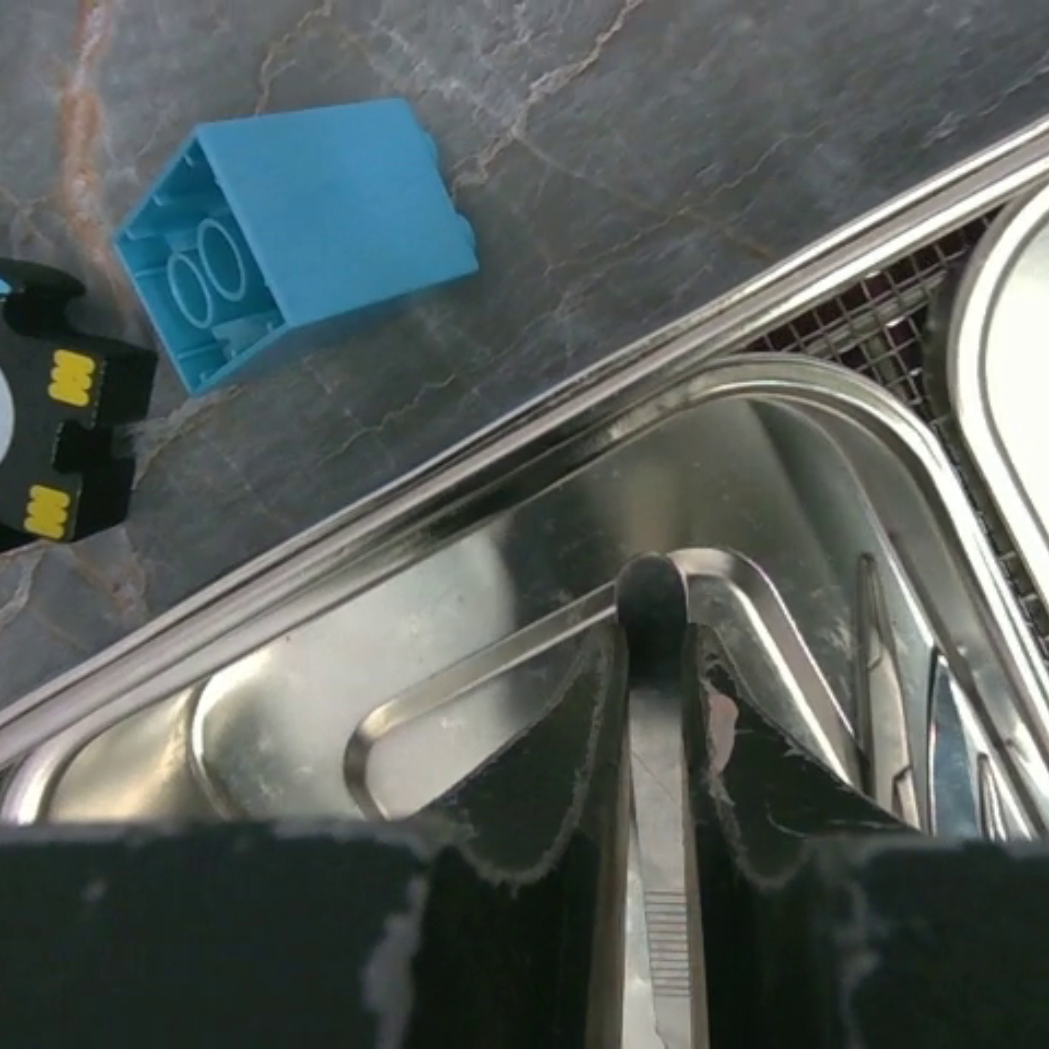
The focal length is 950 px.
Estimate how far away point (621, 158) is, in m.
0.17
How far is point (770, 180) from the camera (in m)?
0.18
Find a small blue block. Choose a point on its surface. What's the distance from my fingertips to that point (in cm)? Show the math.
Where the fingertips would meet: at (655, 645), depth ≈ 14.9 cm
Small blue block: at (296, 224), depth ≈ 14.4 cm
Ahead = object depth - fingertip depth = 14.4 - 14.9 = -0.5 cm
Right of the fingertips ≈ -5.5 cm
Down from the fingertips ≈ -6.5 cm
Total distance = √(ahead² + right² + down²) = √((-0.5)² + (-5.5)² + (-6.5)²) = 8.5 cm
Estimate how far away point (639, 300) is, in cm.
18.0
